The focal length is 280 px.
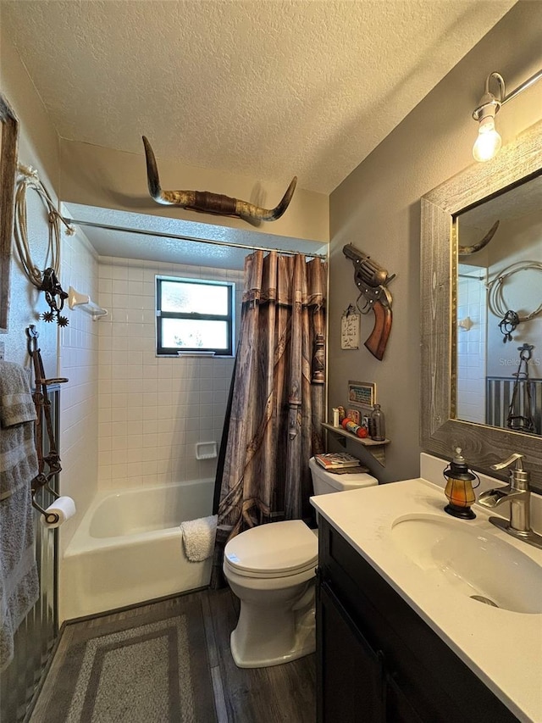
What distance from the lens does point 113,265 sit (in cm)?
220

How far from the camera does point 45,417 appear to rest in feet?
3.78

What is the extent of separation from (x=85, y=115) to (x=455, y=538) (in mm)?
2173

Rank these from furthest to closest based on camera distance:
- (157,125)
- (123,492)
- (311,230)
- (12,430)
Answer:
1. (123,492)
2. (311,230)
3. (157,125)
4. (12,430)

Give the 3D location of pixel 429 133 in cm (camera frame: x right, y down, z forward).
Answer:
(65, -93, 113)

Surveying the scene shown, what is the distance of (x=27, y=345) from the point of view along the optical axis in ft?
3.49

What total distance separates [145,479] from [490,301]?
2520 millimetres

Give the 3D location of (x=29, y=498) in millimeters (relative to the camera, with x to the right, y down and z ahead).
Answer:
(-732, 415, 841)

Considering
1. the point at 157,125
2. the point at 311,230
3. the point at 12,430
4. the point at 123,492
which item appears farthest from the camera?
the point at 123,492

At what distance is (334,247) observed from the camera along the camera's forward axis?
178cm

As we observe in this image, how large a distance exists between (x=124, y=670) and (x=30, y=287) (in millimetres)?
1659

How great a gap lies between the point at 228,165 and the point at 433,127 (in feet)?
3.30

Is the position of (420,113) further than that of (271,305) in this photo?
No

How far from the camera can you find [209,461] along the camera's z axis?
8.04ft

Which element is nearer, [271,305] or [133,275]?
[271,305]

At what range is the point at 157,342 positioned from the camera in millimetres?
2336

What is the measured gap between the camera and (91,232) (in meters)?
1.77

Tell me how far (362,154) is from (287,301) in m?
0.86

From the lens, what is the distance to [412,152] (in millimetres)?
1207

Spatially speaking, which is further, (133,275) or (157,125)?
(133,275)

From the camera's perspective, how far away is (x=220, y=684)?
1.15m

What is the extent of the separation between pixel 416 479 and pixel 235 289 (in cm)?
203

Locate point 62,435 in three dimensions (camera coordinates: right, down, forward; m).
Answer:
(-1.06, 0.38, 1.42)
